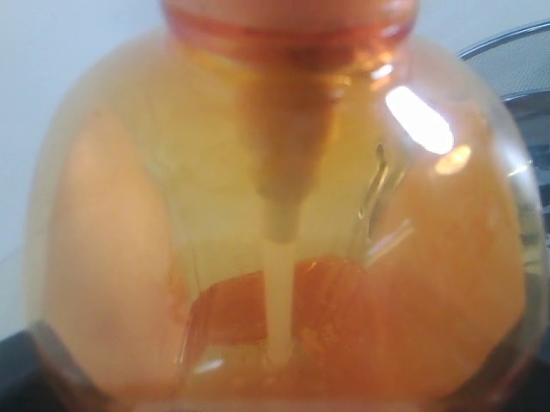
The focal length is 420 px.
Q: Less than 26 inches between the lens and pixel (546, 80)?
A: yes
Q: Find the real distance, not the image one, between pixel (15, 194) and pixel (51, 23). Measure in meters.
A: 0.169
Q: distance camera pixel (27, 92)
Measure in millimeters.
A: 384
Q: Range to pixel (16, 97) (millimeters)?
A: 383
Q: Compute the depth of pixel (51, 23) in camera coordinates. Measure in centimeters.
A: 36.5
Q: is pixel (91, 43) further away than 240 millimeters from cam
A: yes
